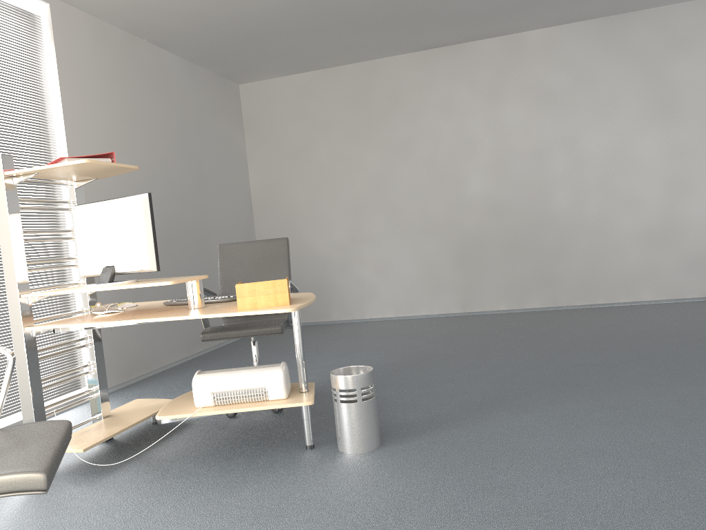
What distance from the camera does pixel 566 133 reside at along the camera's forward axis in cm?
648

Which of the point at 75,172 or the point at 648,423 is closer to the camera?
the point at 648,423

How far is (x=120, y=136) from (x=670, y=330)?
4.78 m

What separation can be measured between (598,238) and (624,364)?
2775 millimetres

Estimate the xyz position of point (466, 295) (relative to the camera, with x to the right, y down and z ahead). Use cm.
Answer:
(128, 34, 689)

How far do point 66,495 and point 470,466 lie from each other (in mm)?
1767

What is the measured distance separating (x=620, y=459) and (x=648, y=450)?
16cm

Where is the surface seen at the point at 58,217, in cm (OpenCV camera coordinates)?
(-216, -35, 449)

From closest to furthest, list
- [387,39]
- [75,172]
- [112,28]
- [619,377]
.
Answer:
[75,172]
[619,377]
[112,28]
[387,39]

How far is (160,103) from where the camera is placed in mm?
5778

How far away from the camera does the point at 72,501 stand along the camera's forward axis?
2618 mm

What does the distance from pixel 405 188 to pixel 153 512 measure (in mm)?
5125

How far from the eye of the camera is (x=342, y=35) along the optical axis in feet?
19.8

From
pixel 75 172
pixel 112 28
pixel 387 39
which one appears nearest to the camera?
pixel 75 172

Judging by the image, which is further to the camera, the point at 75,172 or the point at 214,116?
the point at 214,116

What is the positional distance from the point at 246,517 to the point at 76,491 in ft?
3.09

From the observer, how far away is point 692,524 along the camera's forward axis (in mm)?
1908

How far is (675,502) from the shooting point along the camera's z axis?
81.3 inches

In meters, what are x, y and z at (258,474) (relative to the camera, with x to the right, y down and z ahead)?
(-0.42, 0.93, 2.71)

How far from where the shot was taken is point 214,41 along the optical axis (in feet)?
19.2

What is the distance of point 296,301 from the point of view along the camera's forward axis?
110 inches

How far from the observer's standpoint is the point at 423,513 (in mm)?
2168
